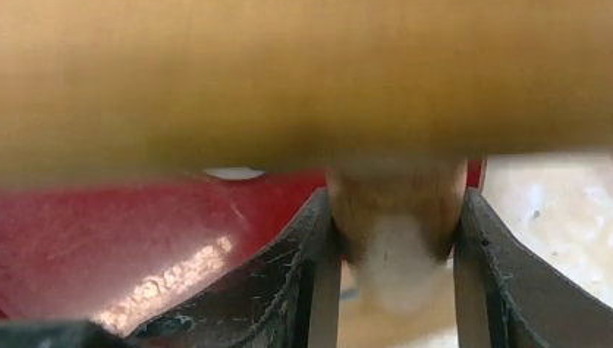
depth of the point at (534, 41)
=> 6.0 cm
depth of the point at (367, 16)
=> 6.2 cm
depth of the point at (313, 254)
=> 10.6 cm
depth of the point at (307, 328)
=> 8.7 cm
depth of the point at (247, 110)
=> 6.8 cm
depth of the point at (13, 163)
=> 7.3 cm
